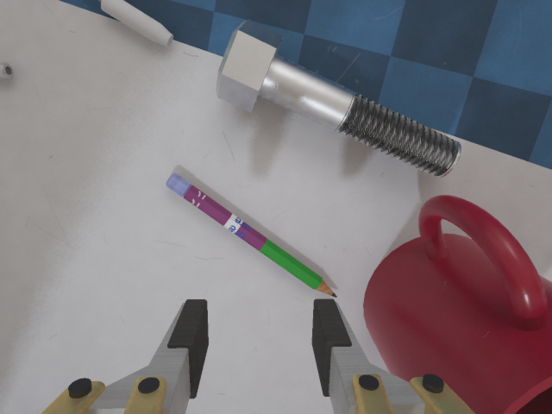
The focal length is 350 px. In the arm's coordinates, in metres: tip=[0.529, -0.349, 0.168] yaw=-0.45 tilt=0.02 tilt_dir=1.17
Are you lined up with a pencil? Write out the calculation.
Pencil: at (247, 233)
Spot straight below the gripper: (261, 250)
Gap right in the picture ≈ -0.008 m
Gap up in the picture ≈ 0.013 m
Picture right, in the arm's axes = (cos(yaw), sin(yaw)) = (cos(-0.45), sin(-0.45)) = (0.900, -0.435)
Picture up, in the arm's axes = (-sin(yaw), cos(yaw)) = (0.435, 0.900)
Move = gap right × picture right + gap up × picture up = -0.008 × (0.900, -0.435) + 0.013 × (0.435, 0.900) = (-0.002, 0.015) m
New position = tip + move = (0.529, -0.349) + (-0.002, 0.015) = (0.527, -0.334) m
Length of the move = √((-0.002)² + 0.015²) = 0.015 m
Lined up (within 0.02 m)? 0.015 < 0.02, so yes
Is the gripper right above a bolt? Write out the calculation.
Bolt: at (325, 102)
Spot straight below the gripper: (261, 250)
Gap right in the picture ≈ 0.027 m
Gap up in the picture ≈ 0.077 m
Picture right, in the arm's axes = (cos(yaw), sin(yaw)) = (cos(-0.45), sin(-0.45)) = (0.900, -0.435)
Picture up, in the arm's axes = (-sin(yaw), cos(yaw)) = (0.435, 0.900)
Move = gap right × picture right + gap up × picture up = 0.027 × (0.900, -0.435) + 0.077 × (0.435, 0.900) = (0.058, 0.058) m
New position = tip + move = (0.529, -0.349) + (0.058, 0.058) = (0.587, -0.291) m
Length of the move = √(0.058² + 0.058²) = 0.082 m
Lined up (within 0.02 m)? 0.082 ≥ 0.02, so no
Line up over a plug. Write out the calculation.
Plug: at (137, 21)
Spot straight below the gripper: (261, 250)
Gap right in the picture ≈ -0.057 m
Gap up in the picture ≈ 0.113 m
Picture right, in the arm's axes = (cos(yaw), sin(yaw)) = (cos(-0.45), sin(-0.45)) = (0.900, -0.435)
Picture up, in the arm's axes = (-sin(yaw), cos(yaw)) = (0.435, 0.900)
Move = gap right × picture right + gap up × picture up = -0.057 × (0.900, -0.435) + 0.113 × (0.435, 0.900) = (-0.002, 0.126) m
New position = tip + move = (0.529, -0.349) + (-0.002, 0.126) = (0.527, -0.223) m
Length of the move = √((-0.002)² + 0.126²) = 0.126 m
Lined up before moving (within 0.02 m)? 0.126 ≥ 0.02, so no
